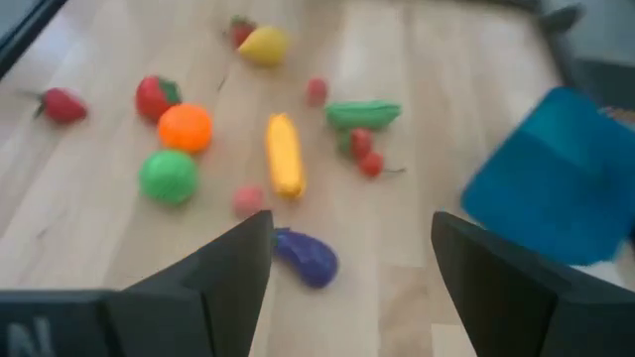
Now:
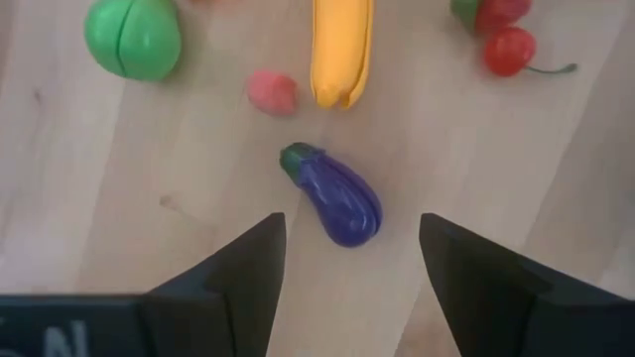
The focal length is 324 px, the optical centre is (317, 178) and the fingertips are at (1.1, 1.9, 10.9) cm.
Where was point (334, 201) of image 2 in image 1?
[307, 255]
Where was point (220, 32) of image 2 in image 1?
[208, 173]
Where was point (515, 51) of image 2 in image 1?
[375, 162]
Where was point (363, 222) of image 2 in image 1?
[329, 265]
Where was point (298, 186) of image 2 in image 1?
[278, 257]
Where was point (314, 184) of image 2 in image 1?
[291, 249]
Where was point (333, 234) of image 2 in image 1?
[309, 281]
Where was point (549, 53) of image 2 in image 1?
[390, 162]
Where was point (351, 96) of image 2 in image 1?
[301, 187]
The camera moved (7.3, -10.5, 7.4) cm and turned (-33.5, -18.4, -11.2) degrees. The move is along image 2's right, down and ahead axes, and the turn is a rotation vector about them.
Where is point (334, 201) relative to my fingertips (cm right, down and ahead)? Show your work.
Match in image 1: (307, 255)
Lens distortion: small
With the camera's turn undone = (307, 255) rotated by (33.5, 18.4, 11.2) degrees = (422, 65)
Disparity in y = 65 − 201 = -136 px
Pixels from centre = 65 − 178 = -113 px
Depth = (focal length × move down − pixels from centre × move ahead) / disparity = (324 × (-10.5) − (-113) × 7.4) / (-136) = (-3402 − (-836.2)) / (-136) = -2565.8 / (-136) = 18.9 cm
Right of the camera = (x − centre x) × depth / focal length = (334 − 317) × 18.9 / 324 = 1.0 cm
Down from the camera = (y − centre y) × depth / focal length = (201 − 178) × 18.9 / 324 = 1.3 cm
Offset = (right, down, depth) − fingertips = (1.0, 1.3, 18.9) − (1.1, 1.9, 10.9) = (-0.1, -0.6, 8.0) cm
Would closing now pinch that exact spot? no
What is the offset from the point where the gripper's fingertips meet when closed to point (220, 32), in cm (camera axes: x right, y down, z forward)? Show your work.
Match in image 1: (208, 173)
Lens distortion: small
With the camera's turn undone = (208, 173) rotated by (33.5, 18.4, 11.2) degrees = (332, -53)
Disparity in x = 332 − 220 = 112 px
Pixels from centre = 332 − 317 = 15 px
Depth = (focal length × move right − pixels from centre × move ahead) / disparity = (324 × 7.3 − 15 × 7.4) / 112 = (2365.2 − 111) / 112 = 2254.2 / 112 = 20.1 cm
Right of the camera = (x − centre x) × depth / focal length = (220 − 317) × 20.1 / 324 = -6.0 cm
Down from the camera = (y − centre y) × depth / focal length = (32 − 178) × 20.1 / 324 = -9.1 cm
Offset = (right, down, depth) − fingertips = (-6.0, -9.1, 20.1) − (1.1, 1.9, 10.9) = (-7.1, -11.0, 9.2) cm
Would closing now pinch that exact spot? no
